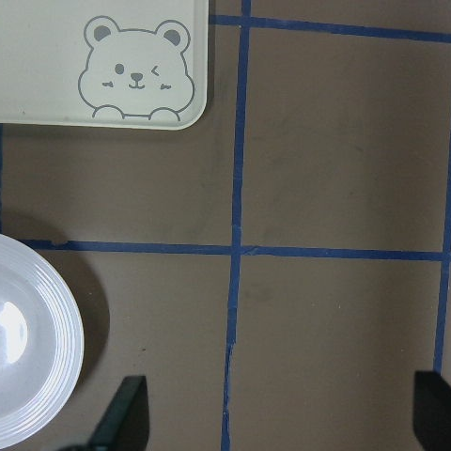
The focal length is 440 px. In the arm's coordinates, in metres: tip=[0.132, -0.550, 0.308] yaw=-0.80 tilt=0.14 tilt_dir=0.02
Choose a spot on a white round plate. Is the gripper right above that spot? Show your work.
White round plate: pixel (12, 326)
Where the gripper would land: (230, 277)
Error right in the image ≈ -0.224 m
Error up in the image ≈ -0.041 m
Image right, in the arm's axes = (cos(yaw), sin(yaw)) = (cos(-0.80), sin(-0.80)) = (0.697, -0.717)
Image up, in the arm's axes = (-sin(yaw), cos(yaw)) = (0.717, 0.697)
Move = error right × image right + error up × image up = -0.224 × (0.697, -0.717) + (-0.041) × (0.717, 0.697) = (-0.186, 0.132) m
New position = tip + move = (0.132, -0.550) + (-0.186, 0.132) = (-0.054, -0.418) m
Distance to move = √((-0.186)² + 0.132²) = 0.228 m
Lined up (within 0.02 m)? 0.228 ≥ 0.02, so no
